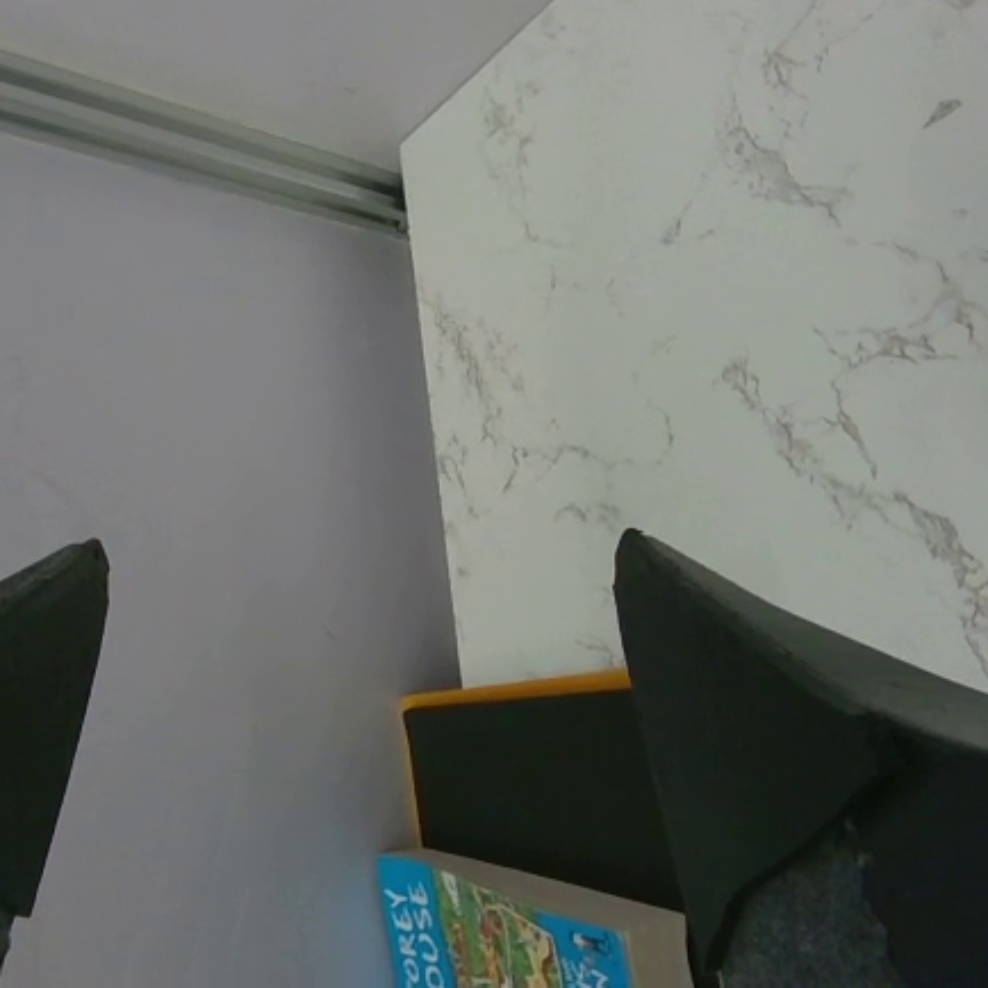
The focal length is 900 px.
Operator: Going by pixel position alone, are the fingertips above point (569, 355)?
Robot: No.
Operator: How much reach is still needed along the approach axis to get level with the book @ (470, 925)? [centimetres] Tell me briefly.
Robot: Approximately 0.8 cm.
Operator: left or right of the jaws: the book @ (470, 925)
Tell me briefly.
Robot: I'm going with right.
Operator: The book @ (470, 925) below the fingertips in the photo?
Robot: Yes.
